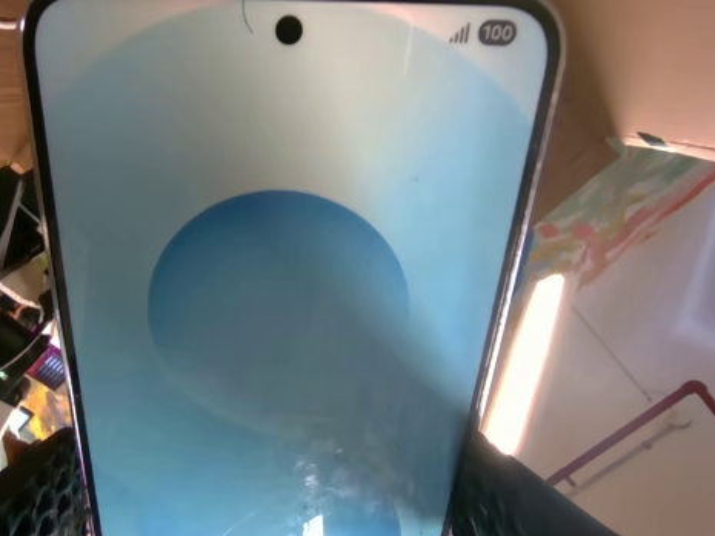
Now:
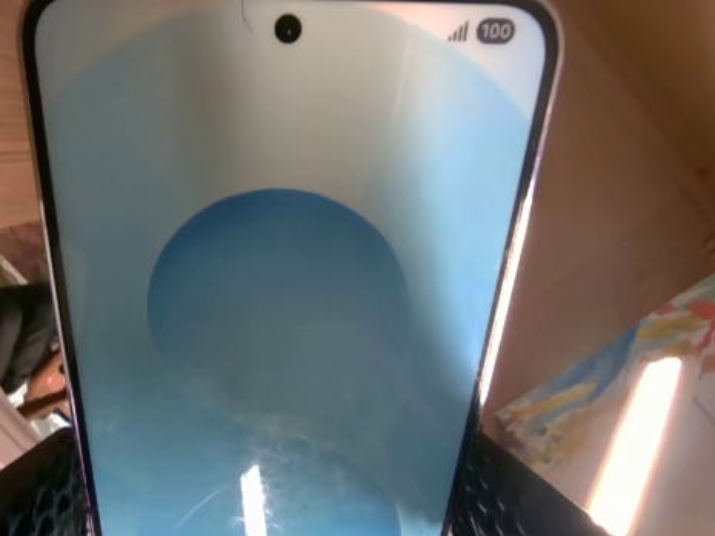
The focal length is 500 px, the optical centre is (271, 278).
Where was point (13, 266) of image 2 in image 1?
out of view
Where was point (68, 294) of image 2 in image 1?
on the gripper
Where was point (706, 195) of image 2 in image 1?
[571, 121]
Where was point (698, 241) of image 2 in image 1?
[566, 162]
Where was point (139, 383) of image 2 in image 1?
moved
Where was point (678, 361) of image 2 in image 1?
[562, 278]
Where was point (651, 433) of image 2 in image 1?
[540, 342]
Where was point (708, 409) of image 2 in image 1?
[584, 317]
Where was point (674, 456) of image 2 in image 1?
[559, 360]
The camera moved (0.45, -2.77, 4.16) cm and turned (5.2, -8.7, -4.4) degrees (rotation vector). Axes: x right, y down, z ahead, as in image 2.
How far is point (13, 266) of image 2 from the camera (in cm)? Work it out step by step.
Match in image 1: out of view, so can't triangulate
Depth by eye ≈ 225.2 cm
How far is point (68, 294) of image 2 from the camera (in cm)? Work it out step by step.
Match in image 1: it moves with the camera, so can't triangulate
Depth by eye ≈ 7.4 cm
